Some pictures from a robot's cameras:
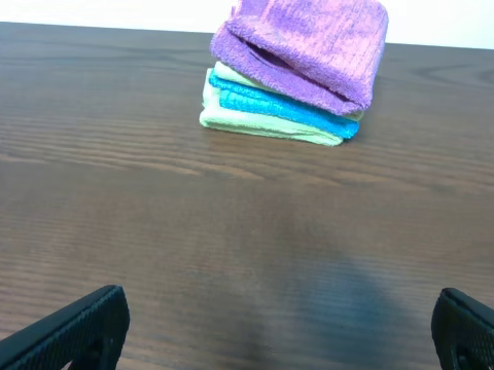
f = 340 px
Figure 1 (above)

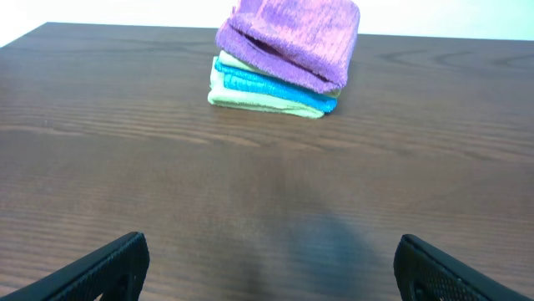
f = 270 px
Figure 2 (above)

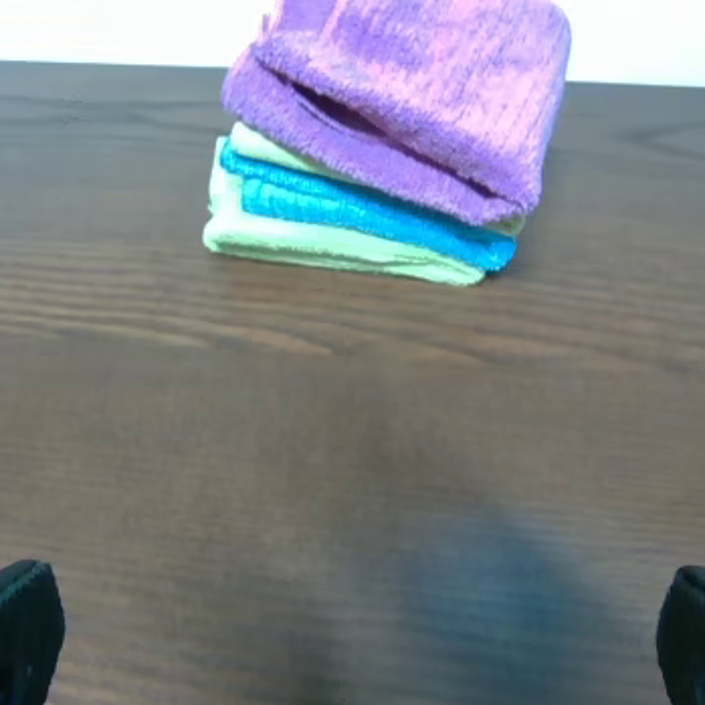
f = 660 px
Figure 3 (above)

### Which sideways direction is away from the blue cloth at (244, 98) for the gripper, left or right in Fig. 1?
right

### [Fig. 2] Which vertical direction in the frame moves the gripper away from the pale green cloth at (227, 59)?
down

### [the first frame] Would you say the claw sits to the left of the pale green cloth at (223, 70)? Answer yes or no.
no

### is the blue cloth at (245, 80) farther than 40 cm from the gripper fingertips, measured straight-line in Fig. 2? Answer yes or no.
no

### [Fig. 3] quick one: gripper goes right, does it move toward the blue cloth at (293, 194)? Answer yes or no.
no

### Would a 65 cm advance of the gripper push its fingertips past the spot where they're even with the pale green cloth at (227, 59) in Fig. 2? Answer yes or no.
yes

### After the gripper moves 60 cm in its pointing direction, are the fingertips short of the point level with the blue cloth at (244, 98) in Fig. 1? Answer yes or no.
no

